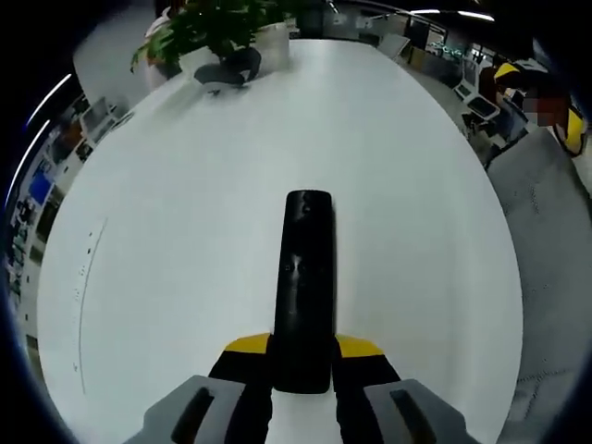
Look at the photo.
Q1. The wide white table at (185,231) is how far from the black remote at (303,287)?
A1. About 13.1 cm

Q2. Estimate the distance between the camera and the black remote at (303,287).
A2. About 12.1 cm

Q3. Depth of the wide white table at (185,231) from the viewer?
A3. About 16.7 cm

